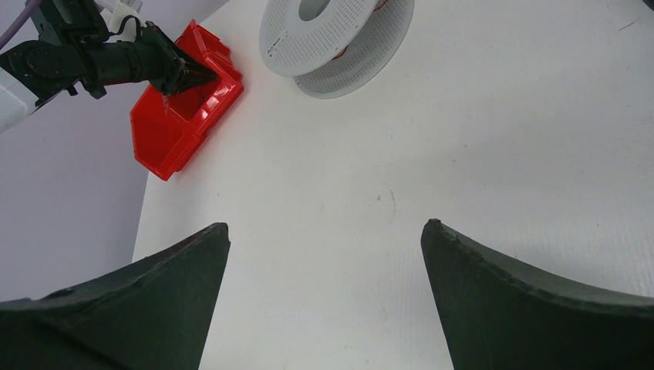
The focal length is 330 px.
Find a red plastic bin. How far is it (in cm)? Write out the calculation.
Pixel: (173, 119)
Endpoints: (139, 161), (224, 45)
Size in the image = √((224 - 139)² + (161 - 45)²) = 144 px
Physical size ≈ 27.1 cm
Distance from the camera = focal length × physical size / size in the image = 330 × 27.1 / 144 = 62.1 cm
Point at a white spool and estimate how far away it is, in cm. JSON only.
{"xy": [330, 42], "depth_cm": 36.5}
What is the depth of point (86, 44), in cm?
43.1
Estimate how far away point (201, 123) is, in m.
0.568
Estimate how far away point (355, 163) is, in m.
0.389
